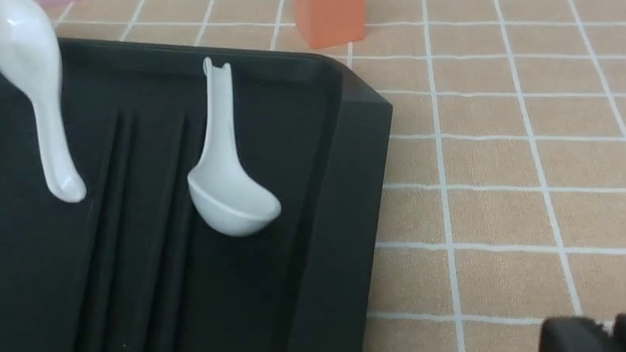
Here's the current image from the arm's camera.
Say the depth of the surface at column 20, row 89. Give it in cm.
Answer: Approximately 40.3cm
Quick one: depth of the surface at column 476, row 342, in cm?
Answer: Approximately 27.7cm
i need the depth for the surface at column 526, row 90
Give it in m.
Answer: Approximately 0.399m
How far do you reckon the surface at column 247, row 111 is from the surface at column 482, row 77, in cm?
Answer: Approximately 13.6cm
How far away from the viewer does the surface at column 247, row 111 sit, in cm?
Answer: Approximately 38.8cm
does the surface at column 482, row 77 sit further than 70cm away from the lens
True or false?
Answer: False
